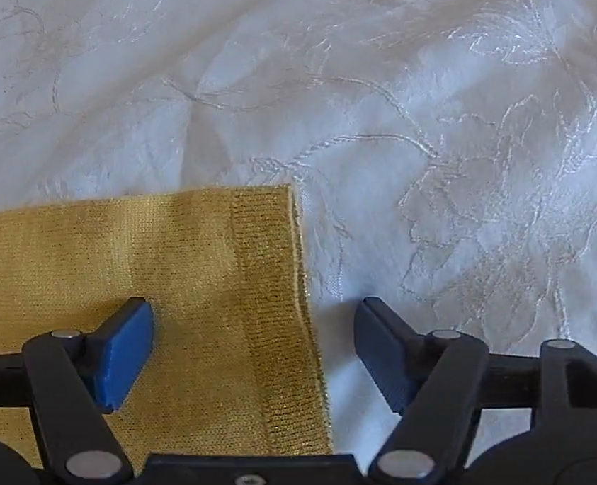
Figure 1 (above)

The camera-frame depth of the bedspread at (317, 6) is 8 inches.
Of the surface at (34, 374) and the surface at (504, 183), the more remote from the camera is the surface at (504, 183).
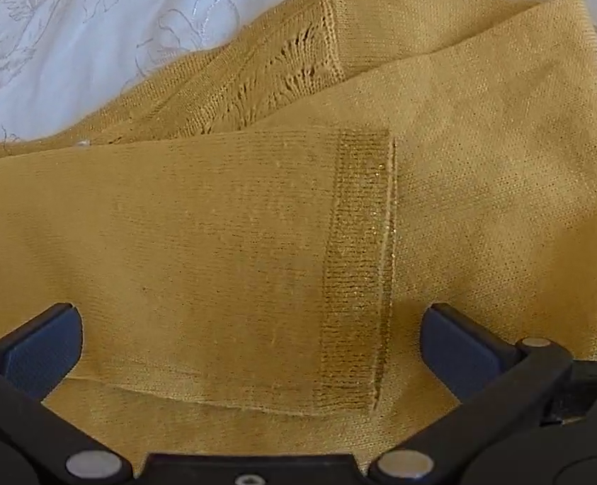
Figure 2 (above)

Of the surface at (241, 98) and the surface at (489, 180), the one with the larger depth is the surface at (241, 98).
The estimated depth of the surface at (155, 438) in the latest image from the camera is 7 inches.
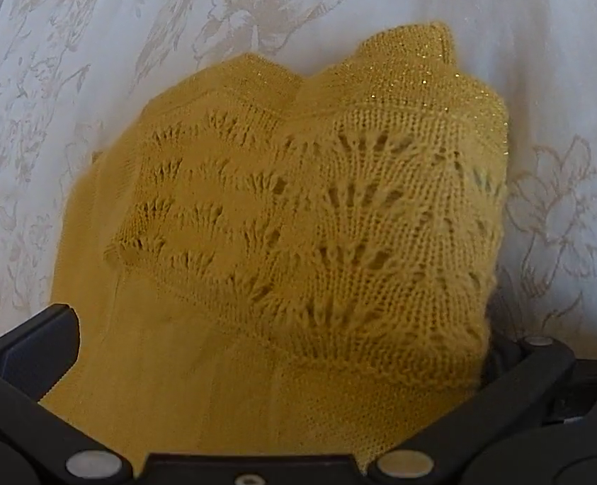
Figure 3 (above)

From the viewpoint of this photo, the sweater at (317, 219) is 5 inches away.
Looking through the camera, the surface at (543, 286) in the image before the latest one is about 6 inches away.
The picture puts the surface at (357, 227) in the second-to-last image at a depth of 6 inches.
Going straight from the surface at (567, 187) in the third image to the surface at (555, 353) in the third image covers 2 inches.
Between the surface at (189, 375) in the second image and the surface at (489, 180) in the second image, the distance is 5 inches.
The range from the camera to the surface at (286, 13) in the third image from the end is 8 inches.
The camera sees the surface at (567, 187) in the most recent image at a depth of 5 inches.
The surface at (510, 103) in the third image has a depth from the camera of 5 inches.
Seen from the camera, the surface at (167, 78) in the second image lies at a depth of 8 inches.
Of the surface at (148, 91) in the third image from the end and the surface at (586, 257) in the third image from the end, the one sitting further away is the surface at (148, 91) in the third image from the end.
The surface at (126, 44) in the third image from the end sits 10 inches from the camera.
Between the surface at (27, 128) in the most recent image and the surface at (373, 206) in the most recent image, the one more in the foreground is the surface at (373, 206) in the most recent image.
